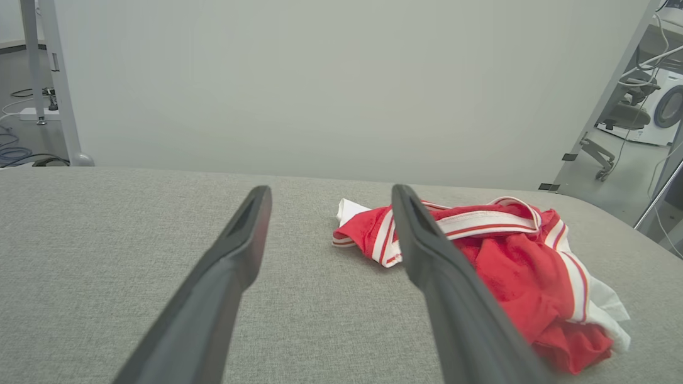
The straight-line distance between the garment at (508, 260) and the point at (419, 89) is 473 mm.
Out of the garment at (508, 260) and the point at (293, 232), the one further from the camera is the point at (293, 232).
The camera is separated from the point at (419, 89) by 667 mm.
